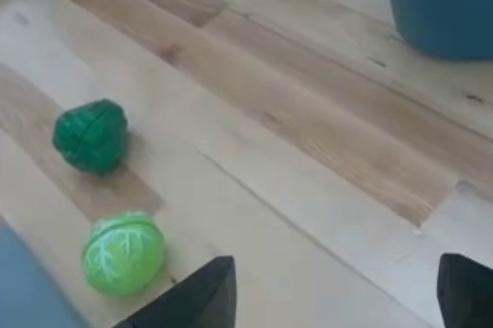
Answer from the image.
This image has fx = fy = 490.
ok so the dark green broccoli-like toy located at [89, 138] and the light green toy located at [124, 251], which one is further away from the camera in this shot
Farther: the dark green broccoli-like toy
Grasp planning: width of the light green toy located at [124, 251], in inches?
I'd say 1.8 in.
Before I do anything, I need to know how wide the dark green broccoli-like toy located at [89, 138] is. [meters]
Best guess: 0.049 m.
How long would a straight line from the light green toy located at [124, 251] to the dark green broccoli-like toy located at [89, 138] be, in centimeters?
It comes to 10.3 cm.
